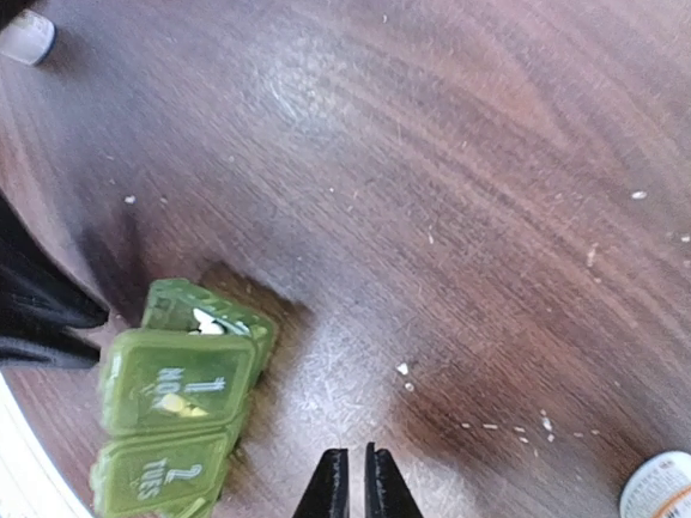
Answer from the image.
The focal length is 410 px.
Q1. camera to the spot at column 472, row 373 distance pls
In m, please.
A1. 0.114 metres

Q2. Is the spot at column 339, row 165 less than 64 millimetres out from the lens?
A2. no

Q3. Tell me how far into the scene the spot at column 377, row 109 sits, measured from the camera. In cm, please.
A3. 12.1 centimetres

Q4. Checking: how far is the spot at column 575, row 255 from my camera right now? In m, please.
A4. 0.106 metres

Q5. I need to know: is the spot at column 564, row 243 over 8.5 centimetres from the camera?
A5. yes

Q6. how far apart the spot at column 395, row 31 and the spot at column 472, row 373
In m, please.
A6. 0.112 metres

